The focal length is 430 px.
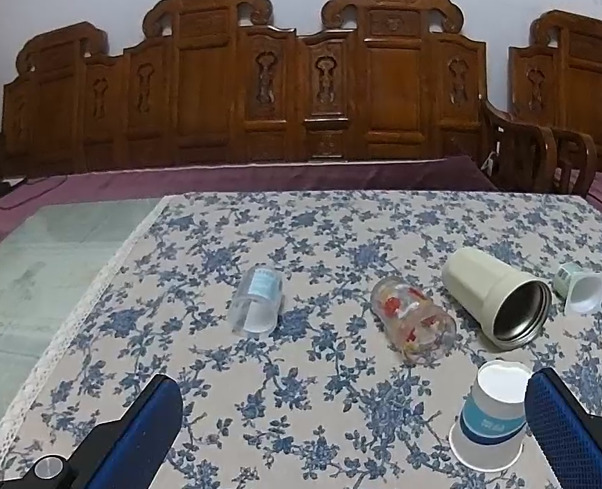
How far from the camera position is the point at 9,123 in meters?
1.611

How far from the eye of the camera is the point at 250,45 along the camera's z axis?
4.791ft

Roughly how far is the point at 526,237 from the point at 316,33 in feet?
3.664

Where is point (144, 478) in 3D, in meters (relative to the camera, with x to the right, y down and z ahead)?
(-0.039, 0.055, 0.087)

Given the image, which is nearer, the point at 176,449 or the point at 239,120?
the point at 176,449

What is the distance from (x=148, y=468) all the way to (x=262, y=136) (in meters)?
1.516

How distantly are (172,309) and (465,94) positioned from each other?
1326 mm

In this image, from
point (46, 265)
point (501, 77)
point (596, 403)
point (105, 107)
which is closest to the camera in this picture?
point (596, 403)

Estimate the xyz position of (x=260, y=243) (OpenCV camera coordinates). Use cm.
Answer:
(-6.8, -0.2, 71.4)

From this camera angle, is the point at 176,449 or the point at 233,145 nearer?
the point at 176,449

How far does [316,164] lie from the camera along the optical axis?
147.9 centimetres

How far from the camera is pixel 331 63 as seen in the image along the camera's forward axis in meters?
1.451

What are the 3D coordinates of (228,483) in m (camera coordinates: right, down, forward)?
(-0.068, 0.204, 0.324)

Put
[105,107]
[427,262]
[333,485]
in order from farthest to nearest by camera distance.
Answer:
[105,107] > [427,262] > [333,485]

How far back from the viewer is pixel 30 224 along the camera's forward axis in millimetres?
876

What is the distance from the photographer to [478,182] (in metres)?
1.259

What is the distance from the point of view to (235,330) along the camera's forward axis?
20.35 inches

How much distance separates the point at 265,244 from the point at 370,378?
0.337m

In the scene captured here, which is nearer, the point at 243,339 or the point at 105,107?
the point at 243,339

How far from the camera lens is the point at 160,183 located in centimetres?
139.3

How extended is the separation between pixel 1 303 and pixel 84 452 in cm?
69.9

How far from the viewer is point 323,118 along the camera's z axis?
1.503 meters

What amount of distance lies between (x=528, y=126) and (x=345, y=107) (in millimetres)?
686
